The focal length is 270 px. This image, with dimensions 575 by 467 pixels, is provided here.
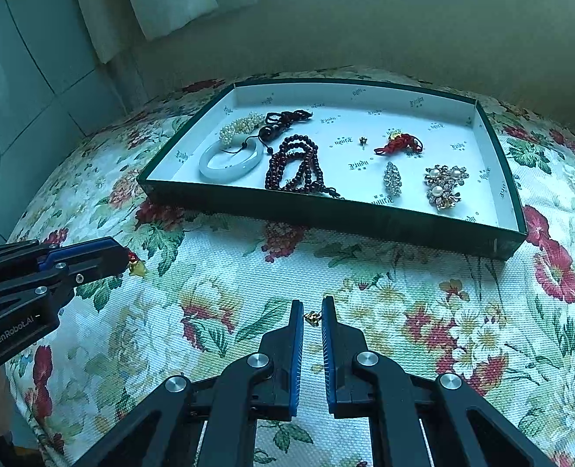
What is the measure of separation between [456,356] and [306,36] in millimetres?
591

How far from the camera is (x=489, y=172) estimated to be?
201 mm

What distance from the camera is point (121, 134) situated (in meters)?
0.418

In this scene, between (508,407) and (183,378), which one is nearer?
(183,378)

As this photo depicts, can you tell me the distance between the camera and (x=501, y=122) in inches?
11.50

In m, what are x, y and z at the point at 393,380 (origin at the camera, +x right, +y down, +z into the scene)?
(0.030, 0.043, 0.064)

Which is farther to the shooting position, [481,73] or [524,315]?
[481,73]

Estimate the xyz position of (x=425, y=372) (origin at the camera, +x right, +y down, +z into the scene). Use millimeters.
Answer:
(78, 81, 125)

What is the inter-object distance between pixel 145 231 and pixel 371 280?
0.681 ft

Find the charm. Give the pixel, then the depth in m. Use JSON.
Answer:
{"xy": [137, 267], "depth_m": 0.210}

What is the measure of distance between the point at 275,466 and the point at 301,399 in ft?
0.150

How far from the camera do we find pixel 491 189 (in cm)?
19.2

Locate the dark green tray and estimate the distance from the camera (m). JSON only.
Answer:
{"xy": [332, 211], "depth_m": 0.177}

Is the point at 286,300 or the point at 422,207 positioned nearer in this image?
the point at 286,300

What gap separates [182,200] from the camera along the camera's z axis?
9.09 inches

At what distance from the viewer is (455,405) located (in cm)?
5.1

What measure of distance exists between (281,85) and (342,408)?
36.1cm

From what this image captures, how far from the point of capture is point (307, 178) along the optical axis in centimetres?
22.3

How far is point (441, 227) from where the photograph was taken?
0.496ft
